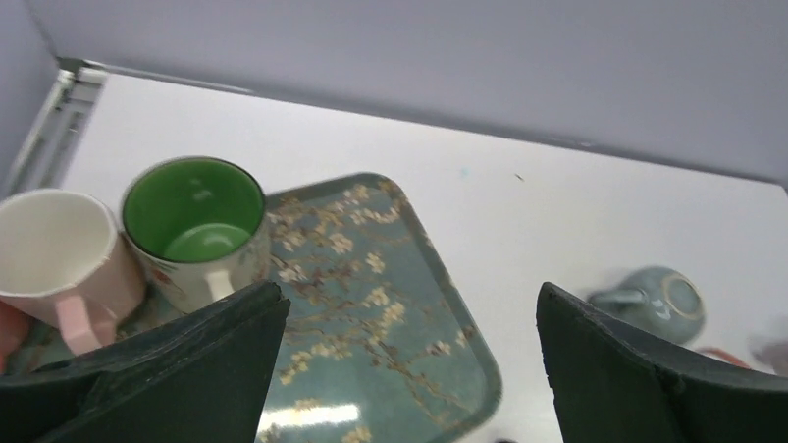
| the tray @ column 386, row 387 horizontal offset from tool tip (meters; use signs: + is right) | -0.031 |
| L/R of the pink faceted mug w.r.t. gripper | left |
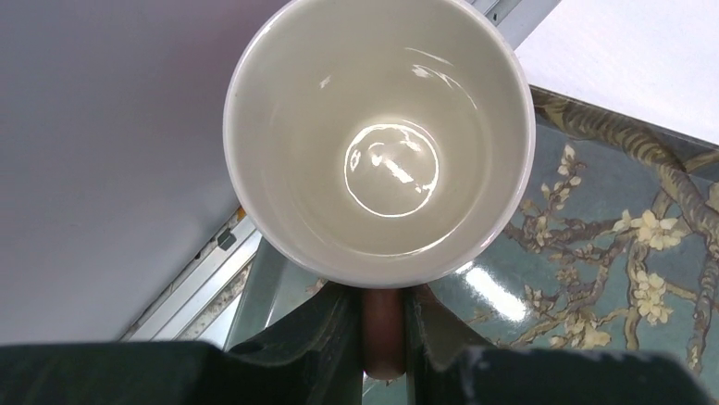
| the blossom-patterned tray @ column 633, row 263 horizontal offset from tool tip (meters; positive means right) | +0.123 |
